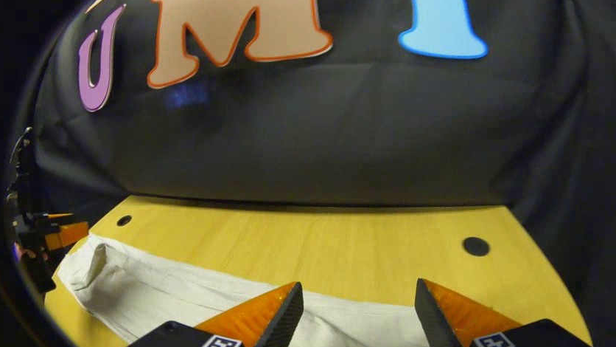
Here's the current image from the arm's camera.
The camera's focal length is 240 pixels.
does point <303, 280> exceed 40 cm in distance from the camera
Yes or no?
no

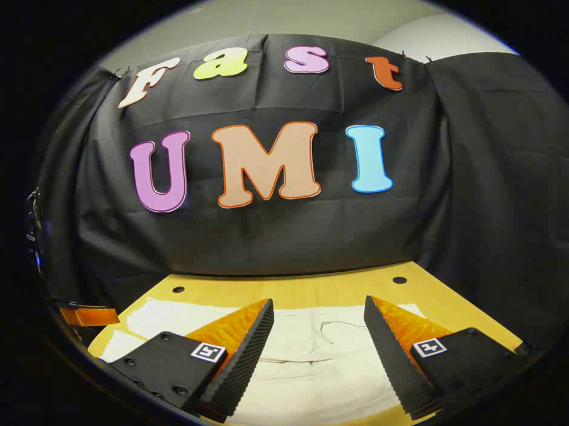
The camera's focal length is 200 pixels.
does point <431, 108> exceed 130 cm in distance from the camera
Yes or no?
no

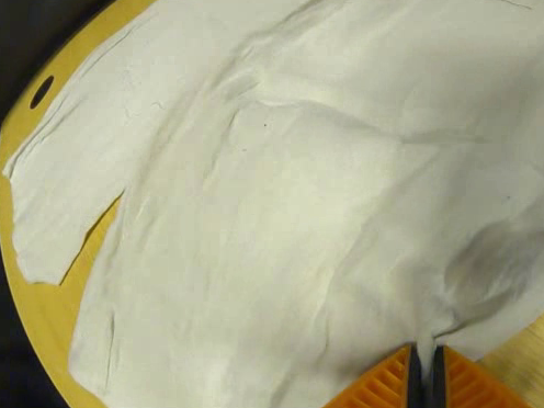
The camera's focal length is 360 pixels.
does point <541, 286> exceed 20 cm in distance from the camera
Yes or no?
no

